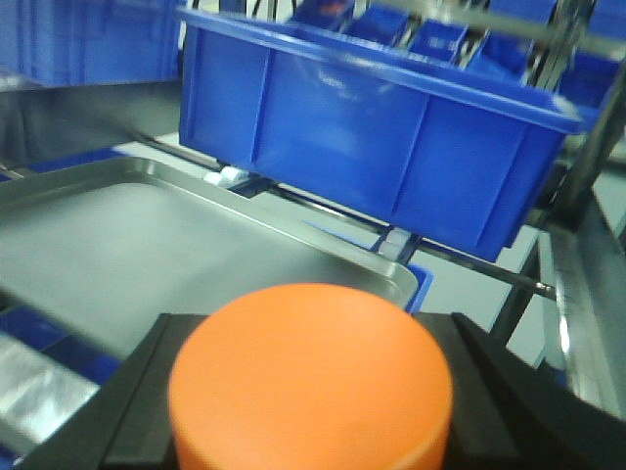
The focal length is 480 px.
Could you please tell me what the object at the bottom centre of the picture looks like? It is a smooth, rounded orange object, seen close up and out of focus.
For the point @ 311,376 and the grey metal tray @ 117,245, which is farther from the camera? grey metal tray
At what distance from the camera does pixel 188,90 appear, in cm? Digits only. 64.0
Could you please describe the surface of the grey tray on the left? It has a plain, smooth grey surface with no obvious pattern.
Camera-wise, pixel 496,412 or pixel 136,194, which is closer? pixel 496,412
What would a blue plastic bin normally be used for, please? Storing and sorting items
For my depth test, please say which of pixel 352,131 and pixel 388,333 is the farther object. pixel 352,131
